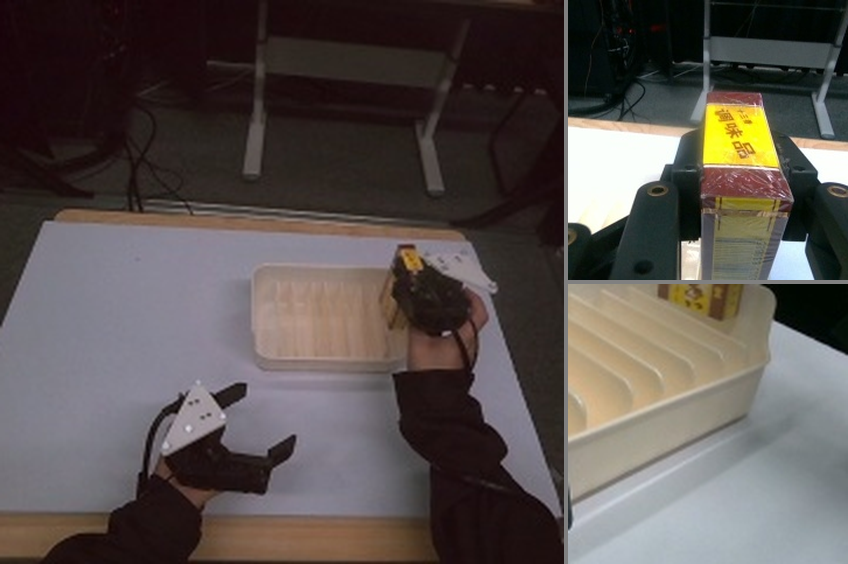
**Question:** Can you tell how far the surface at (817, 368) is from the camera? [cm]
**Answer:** 45.4

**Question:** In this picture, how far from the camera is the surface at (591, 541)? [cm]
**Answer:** 22.9

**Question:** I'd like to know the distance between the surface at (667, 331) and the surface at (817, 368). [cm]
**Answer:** 19.9

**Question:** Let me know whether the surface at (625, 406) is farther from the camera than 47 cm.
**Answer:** No

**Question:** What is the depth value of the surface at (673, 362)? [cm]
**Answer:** 27.5

